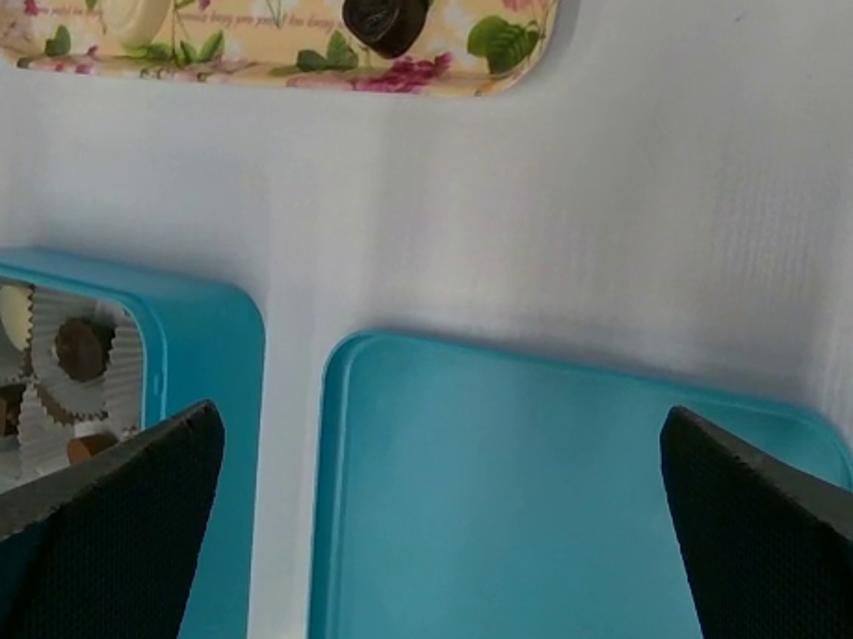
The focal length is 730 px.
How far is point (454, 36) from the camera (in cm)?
25.1
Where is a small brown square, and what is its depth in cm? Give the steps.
Position in the image: (0, 420)
Endpoints: (4, 387), (4, 435)
Apparent size = 435 - 387 = 48 px
Real size ≈ 2.5 cm
Distance from the camera = focal length × real size / apparent size = 730 × 2.5 / 48 = 38.0 cm
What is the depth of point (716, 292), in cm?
22.2
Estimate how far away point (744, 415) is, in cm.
22.1
